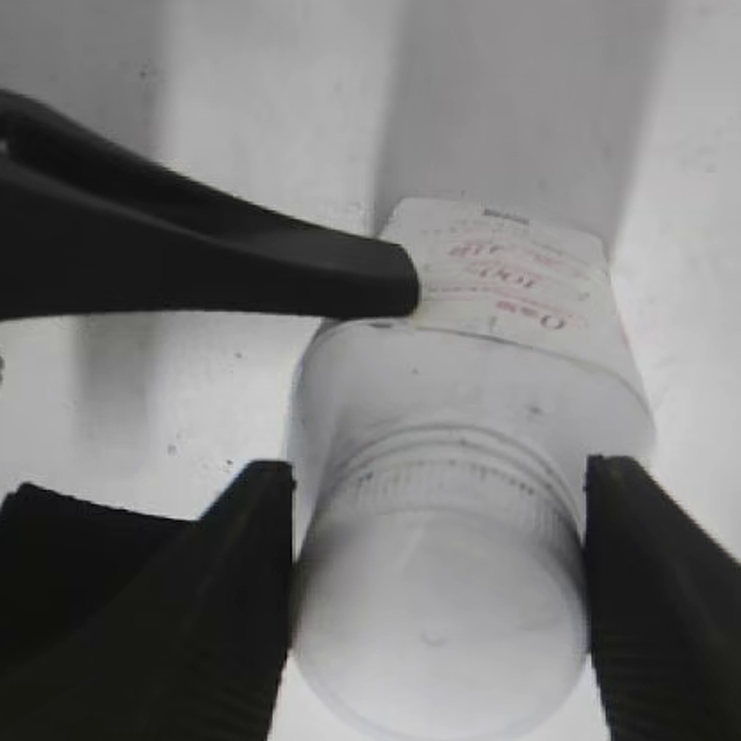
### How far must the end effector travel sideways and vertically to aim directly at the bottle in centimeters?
Right: 0.1 cm and up: 1.4 cm.

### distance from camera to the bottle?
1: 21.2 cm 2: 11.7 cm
2

